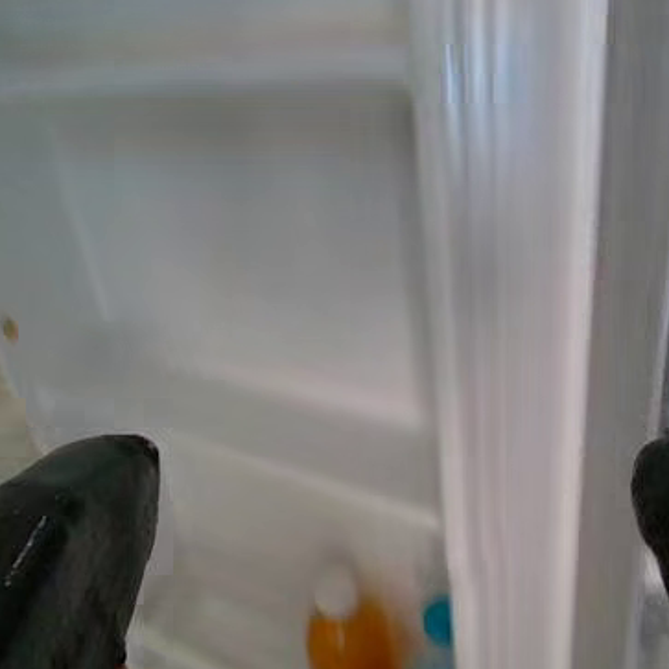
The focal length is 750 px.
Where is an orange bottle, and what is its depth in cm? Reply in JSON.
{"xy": [352, 640], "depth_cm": 47.7}
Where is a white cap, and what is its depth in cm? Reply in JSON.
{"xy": [336, 594], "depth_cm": 47.0}
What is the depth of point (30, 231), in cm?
44.1
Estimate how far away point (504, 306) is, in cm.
22.6
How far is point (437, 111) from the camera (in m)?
0.195
